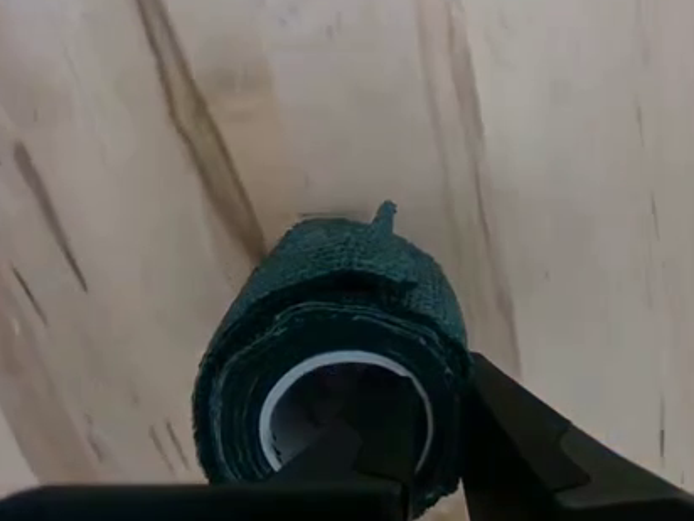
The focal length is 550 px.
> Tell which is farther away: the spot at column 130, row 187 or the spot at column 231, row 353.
spot at column 130, row 187
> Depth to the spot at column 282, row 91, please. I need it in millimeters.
128
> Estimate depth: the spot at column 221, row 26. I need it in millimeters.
124
